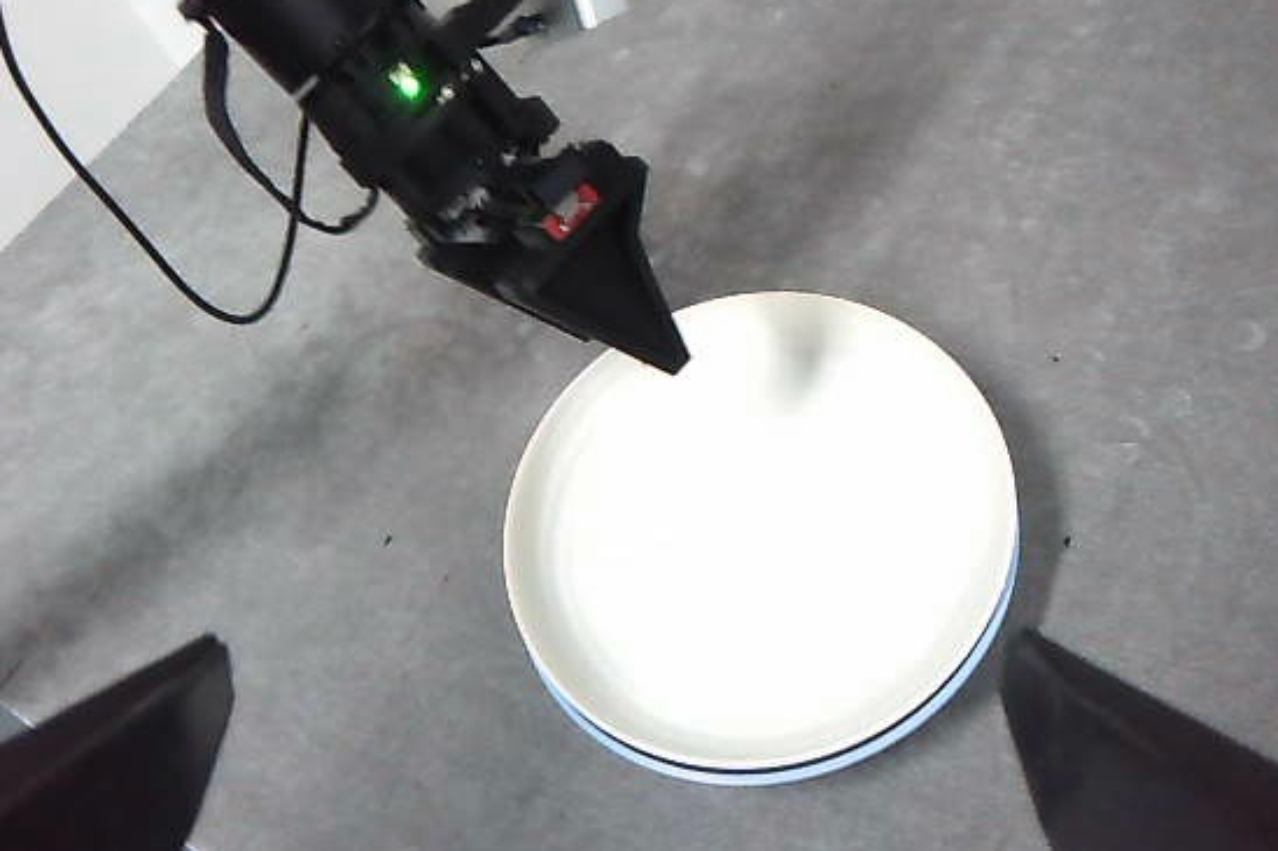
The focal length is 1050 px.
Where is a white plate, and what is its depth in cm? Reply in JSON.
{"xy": [761, 544], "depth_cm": 43.0}
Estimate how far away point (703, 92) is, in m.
0.627
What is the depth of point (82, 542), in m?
0.575
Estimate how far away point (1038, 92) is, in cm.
53.6
